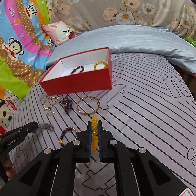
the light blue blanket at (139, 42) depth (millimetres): 409
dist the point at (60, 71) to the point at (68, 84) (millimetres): 172
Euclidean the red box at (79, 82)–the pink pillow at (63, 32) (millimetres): 955
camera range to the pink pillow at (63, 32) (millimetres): 806
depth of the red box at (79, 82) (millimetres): 245
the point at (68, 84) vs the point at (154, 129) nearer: point at (154, 129)
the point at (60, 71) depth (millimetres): 382
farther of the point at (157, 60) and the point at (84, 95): point at (157, 60)
